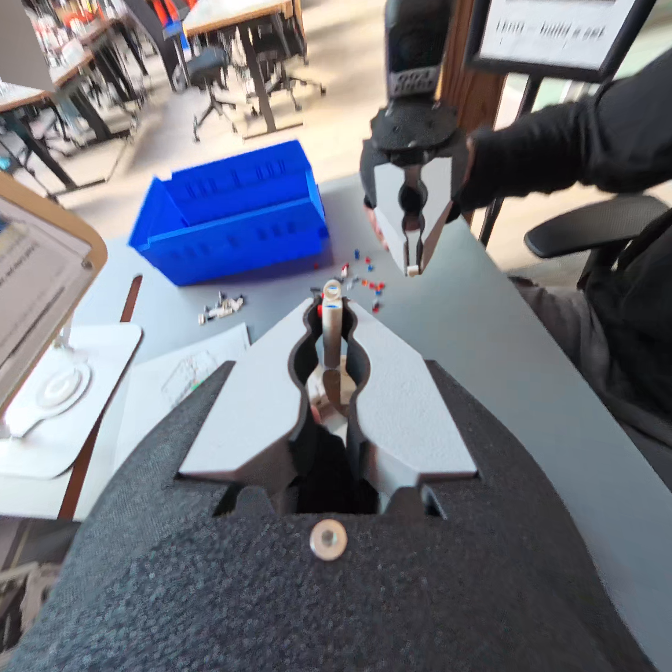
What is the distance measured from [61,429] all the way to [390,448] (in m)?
0.501

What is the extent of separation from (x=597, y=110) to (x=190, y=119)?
398.2cm

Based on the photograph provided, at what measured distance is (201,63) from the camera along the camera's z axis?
2.421 meters

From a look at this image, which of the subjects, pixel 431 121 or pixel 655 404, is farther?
pixel 655 404

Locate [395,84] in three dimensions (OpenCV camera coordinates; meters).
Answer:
(0.049, -0.209, 0.245)

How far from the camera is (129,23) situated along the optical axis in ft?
12.054

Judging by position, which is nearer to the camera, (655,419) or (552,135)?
(552,135)

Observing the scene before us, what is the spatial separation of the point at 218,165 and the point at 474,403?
0.631 metres

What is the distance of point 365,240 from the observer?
1.664 feet

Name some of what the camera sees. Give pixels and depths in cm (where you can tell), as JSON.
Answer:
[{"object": "grey table", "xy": [477, 344], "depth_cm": 36.4}, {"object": "white pin", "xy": [412, 270], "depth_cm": 23.6}, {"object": "white stand", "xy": [58, 394], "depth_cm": 41.3}, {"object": "blue bin", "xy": [233, 215]}]

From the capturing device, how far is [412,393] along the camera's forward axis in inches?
3.31

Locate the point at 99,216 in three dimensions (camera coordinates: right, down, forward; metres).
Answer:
(-1.878, -0.951, 2.328)

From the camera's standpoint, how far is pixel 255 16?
2.010m

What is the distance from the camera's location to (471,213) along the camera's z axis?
941 millimetres

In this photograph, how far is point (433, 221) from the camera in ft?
0.773

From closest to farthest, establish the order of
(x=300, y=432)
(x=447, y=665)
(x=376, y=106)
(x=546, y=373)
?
(x=447, y=665) < (x=300, y=432) < (x=546, y=373) < (x=376, y=106)

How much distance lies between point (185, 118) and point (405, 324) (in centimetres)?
406.9

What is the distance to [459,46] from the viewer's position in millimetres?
609
